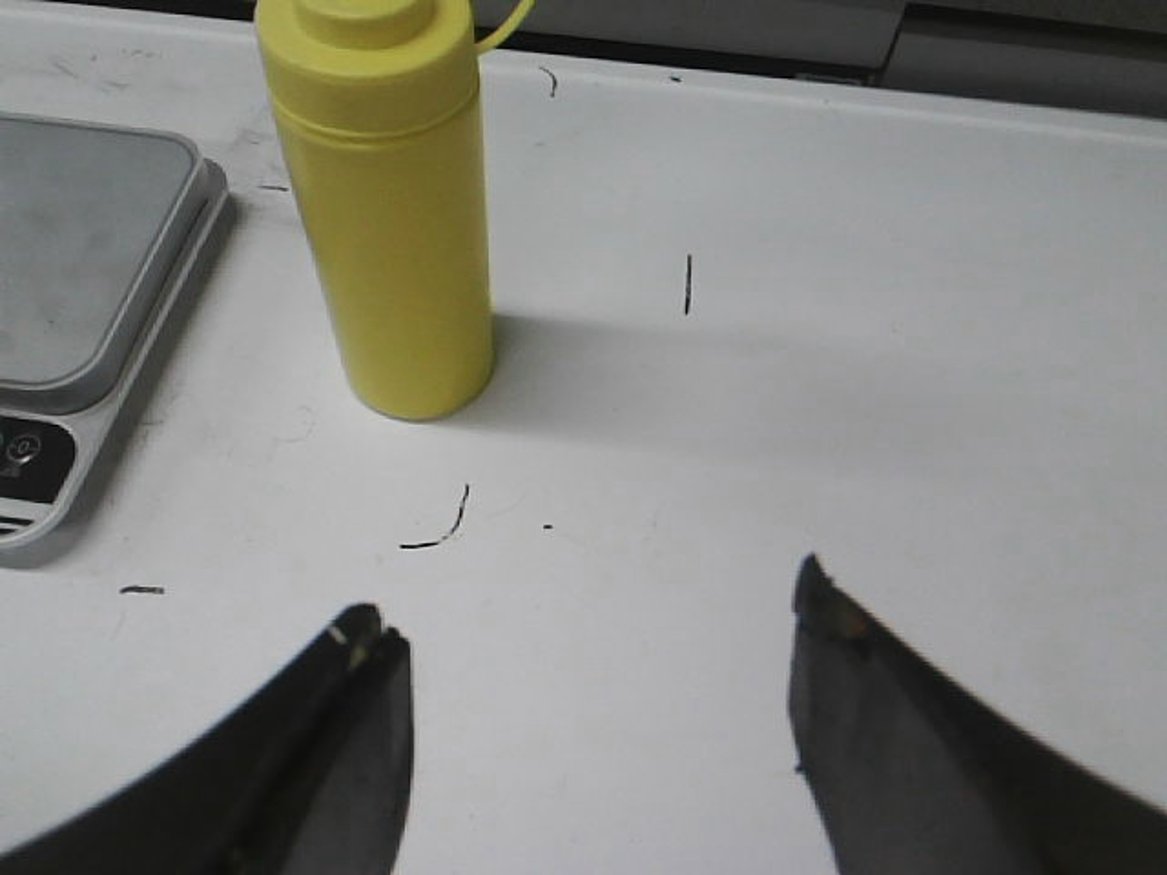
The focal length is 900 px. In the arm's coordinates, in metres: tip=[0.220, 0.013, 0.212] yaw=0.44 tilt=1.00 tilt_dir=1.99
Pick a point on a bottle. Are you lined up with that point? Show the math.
Bottle: pixel (389, 219)
Spot straight below the gripper: below the image
Error right in the image ≈ -0.060 m
Error up in the image ≈ 0.174 m
Image right, in the arm's axes = (cos(yaw), sin(yaw)) = (cos(0.44), sin(0.44)) = (0.905, 0.426)
Image up, in the arm's axes = (-sin(yaw), cos(yaw)) = (-0.426, 0.905)
Move = error right · image right + error up · image up = -0.060 · (0.905, 0.426) + 0.174 · (-0.426, 0.905) = (-0.128, 0.132) m
Goal = tip + move = (0.220, 0.013) + (-0.128, 0.132) = (0.092, 0.145) m
Length of the move = √((-0.128)² + 0.132²) = 0.184 m
Lined up (within 0.02 m)? 0.184 ≥ 0.02, so no
